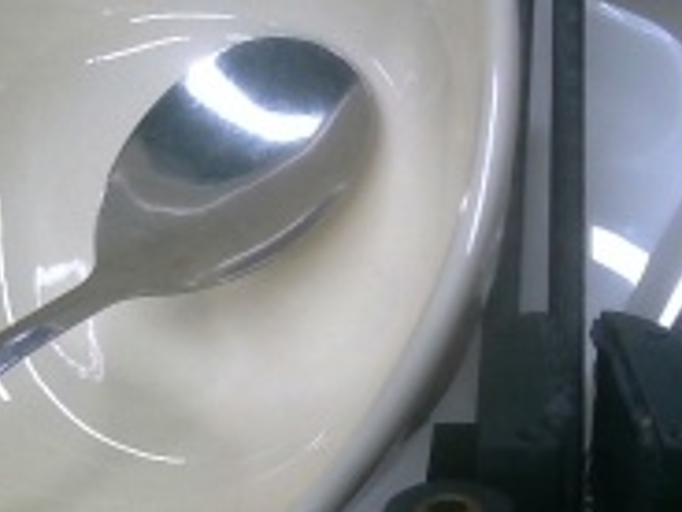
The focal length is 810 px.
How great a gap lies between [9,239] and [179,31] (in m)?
0.045

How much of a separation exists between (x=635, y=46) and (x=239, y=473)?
10.0cm

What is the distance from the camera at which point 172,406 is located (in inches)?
5.41

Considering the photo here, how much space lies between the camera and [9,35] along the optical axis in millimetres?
145

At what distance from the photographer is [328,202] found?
0.131 meters

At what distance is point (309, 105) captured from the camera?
128 mm

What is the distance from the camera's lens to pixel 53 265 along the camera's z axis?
147mm

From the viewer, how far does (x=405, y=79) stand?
128 millimetres

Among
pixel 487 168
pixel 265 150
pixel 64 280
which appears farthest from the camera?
pixel 64 280

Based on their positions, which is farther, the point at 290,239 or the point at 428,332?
the point at 290,239

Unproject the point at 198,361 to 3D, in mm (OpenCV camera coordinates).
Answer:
(-23, 18, 138)

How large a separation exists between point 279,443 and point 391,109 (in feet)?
0.183

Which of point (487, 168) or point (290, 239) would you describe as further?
point (290, 239)

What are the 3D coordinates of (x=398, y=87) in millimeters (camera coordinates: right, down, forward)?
(9, -26, 129)

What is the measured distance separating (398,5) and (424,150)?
22mm

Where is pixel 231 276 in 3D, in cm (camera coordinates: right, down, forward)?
(-1.6, 0.3, 12.6)

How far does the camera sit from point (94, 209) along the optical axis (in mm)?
147

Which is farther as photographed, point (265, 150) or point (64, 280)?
point (64, 280)

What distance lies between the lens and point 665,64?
138mm

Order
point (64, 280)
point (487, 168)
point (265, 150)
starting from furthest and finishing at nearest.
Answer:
point (64, 280) → point (265, 150) → point (487, 168)

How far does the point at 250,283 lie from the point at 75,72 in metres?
0.046

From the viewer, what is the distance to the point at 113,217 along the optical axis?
128 millimetres

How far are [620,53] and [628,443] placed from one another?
8.9cm
